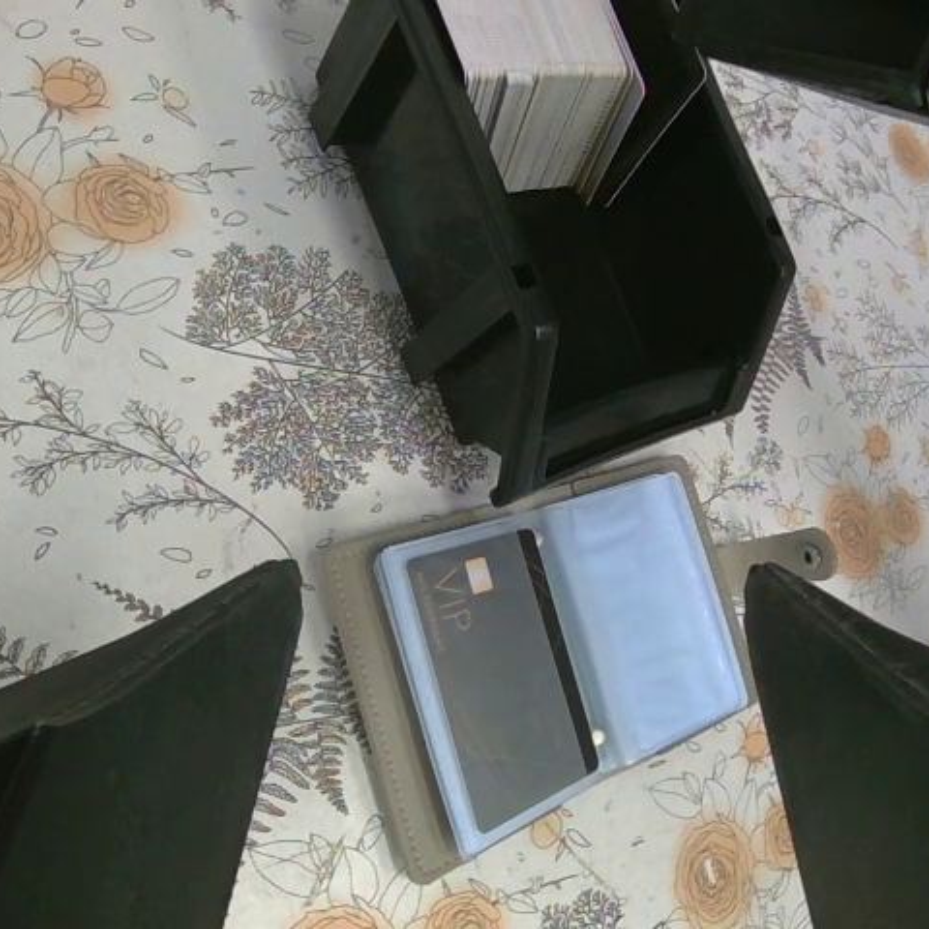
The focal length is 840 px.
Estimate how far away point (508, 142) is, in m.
0.27
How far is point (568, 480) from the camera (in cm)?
31.3
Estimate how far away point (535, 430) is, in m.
0.25
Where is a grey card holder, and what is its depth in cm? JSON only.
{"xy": [403, 775], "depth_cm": 24.7}
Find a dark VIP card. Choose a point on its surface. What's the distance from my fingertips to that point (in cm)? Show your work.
Where the fingertips would meet: pixel (524, 578), depth ≈ 14.9 cm
Dark VIP card: pixel (494, 639), depth ≈ 26.7 cm
Forward = object depth - fingertip depth = 26.7 - 14.9 = 11.8 cm
Right of the fingertips ≈ -1.1 cm
Down from the fingertips ≈ 3.5 cm
Total distance = √(forward² + right² + down²) = √(11.8² + (-1.1)² + 3.5²) = 12.4 cm
